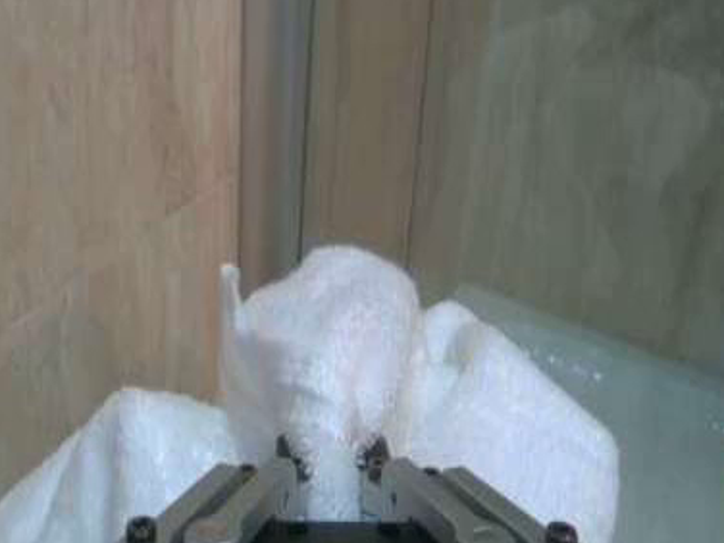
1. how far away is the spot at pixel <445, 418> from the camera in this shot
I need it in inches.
7.7
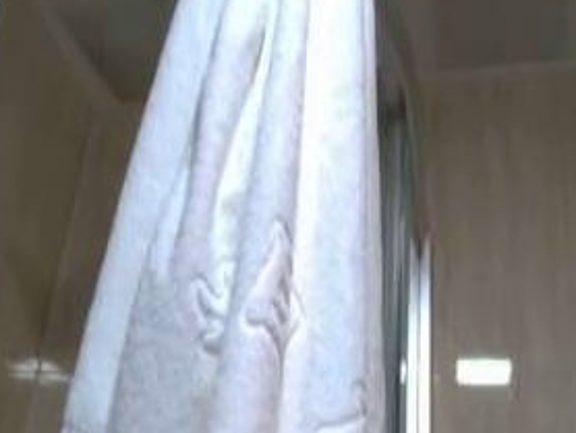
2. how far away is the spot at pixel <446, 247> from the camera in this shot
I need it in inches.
57.1
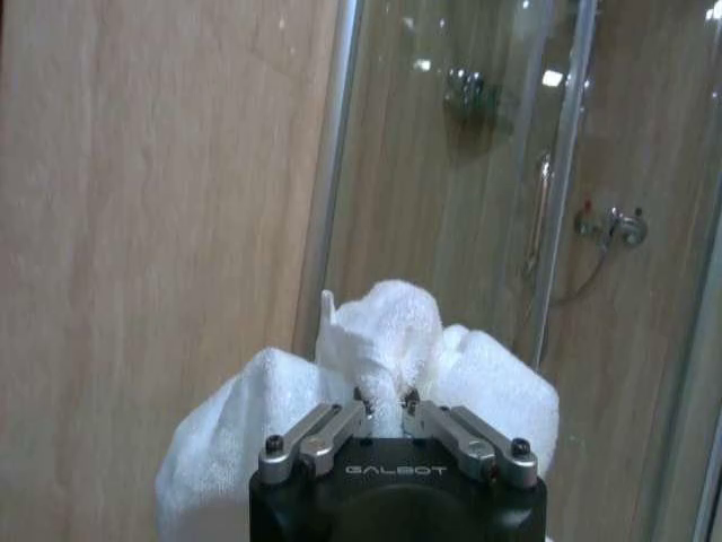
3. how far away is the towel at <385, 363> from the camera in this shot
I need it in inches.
6.9
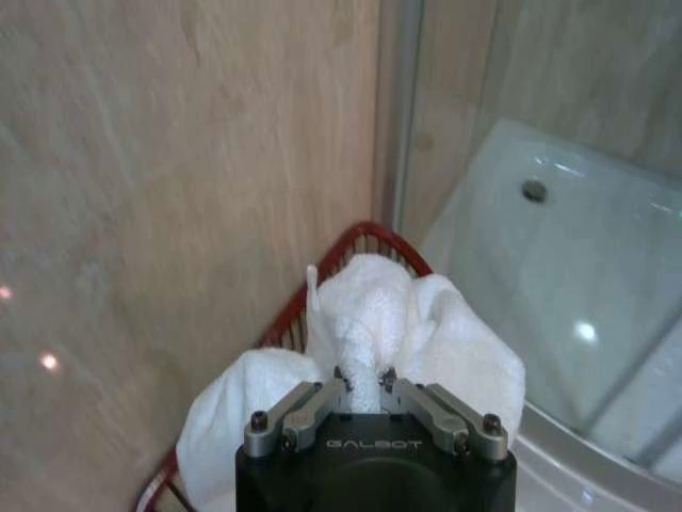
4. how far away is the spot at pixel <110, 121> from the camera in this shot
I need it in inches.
7.8
